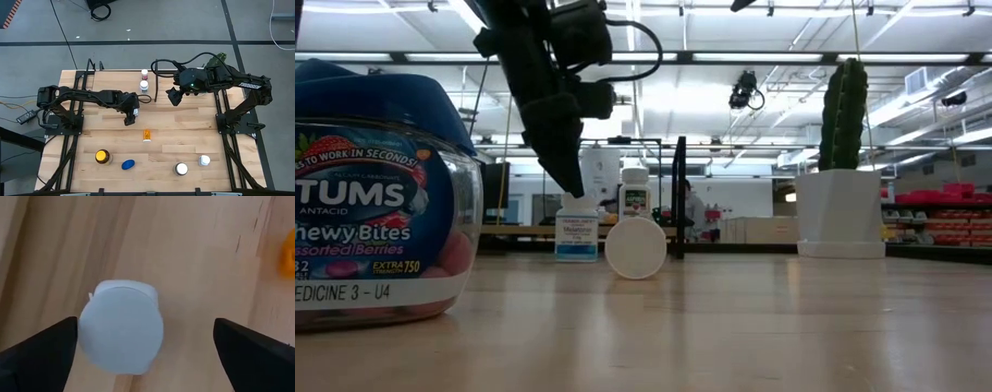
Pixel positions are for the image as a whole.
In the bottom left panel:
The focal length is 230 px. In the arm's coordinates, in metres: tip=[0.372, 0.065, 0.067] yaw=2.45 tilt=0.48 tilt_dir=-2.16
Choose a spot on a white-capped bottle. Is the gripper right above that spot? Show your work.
White-capped bottle: pixel (122, 336)
Spot straight below the gripper: (150, 329)
Error right in the picture ≈ -0.013 m
Error up in the picture ≈ -0.002 m
Picture right, in the arm's axes = (cos(yaw), sin(yaw)) = (cos(2.45), sin(2.45)) = (-0.770, 0.638)
Picture up, in the arm's axes = (-sin(yaw), cos(yaw)) = (-0.638, -0.770)
Move = error right × picture right + error up × picture up = -0.013 × (-0.770, 0.638) + (-0.002) × (-0.638, -0.770) = (0.011, -0.007) m
Target = tip + move = (0.372, 0.065) + (0.011, -0.007) = (0.383, 0.058) m
Distance to move = √(0.011² + (-0.007)²) = 0.013 m
Lined up (within 0.02 m)? 0.013 < 0.02, so yes
